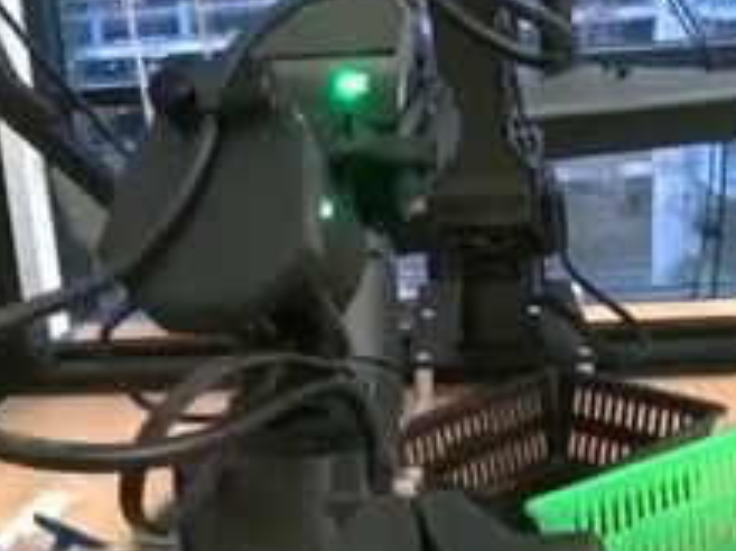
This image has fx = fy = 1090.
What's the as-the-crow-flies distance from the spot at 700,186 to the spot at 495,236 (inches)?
Best guess: 105.1 in.
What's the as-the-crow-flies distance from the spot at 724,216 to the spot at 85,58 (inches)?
Best guess: 83.0 in.
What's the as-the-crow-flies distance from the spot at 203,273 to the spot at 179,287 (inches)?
Best guess: 0.3 in.
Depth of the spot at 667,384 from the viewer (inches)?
The camera is 30.7 in from the spot at 667,384.
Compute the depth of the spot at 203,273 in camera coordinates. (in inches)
About 11.6 in from the camera.
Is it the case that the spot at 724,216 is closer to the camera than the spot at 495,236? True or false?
false
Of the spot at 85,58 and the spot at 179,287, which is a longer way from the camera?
My answer is the spot at 85,58.
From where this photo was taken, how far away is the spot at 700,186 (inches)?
The spot at 700,186 sits about 128.3 in away.
